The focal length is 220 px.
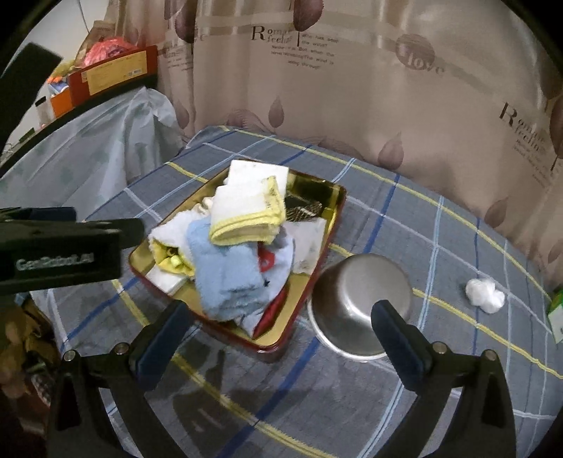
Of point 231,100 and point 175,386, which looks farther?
point 231,100

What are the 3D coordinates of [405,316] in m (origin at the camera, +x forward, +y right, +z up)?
(0.173, 0.120, -0.075)

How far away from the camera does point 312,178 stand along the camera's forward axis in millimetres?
293

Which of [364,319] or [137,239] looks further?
[364,319]

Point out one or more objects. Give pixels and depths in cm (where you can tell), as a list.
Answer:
- white cotton ball (483,290)
- light blue towel (225,271): 17.4 cm
- steel bowl (361,303): 18.1 cm
- green box (555,317)

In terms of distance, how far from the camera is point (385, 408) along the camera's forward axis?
0.142 m

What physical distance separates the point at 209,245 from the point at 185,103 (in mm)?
497

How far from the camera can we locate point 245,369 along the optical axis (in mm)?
170

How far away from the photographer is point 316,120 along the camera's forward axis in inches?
16.99

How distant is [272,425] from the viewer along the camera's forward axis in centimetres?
13.4

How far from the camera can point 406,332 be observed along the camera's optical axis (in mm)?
73

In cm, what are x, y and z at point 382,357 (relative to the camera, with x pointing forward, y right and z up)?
(18.0, 10.5, -12.1)

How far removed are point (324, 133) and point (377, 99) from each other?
0.488 feet

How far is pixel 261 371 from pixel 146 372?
0.447 ft

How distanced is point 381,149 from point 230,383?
0.466 meters

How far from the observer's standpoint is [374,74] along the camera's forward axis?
0.963 ft

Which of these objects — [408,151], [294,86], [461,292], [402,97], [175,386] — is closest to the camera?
[175,386]

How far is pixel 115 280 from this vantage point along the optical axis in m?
0.215
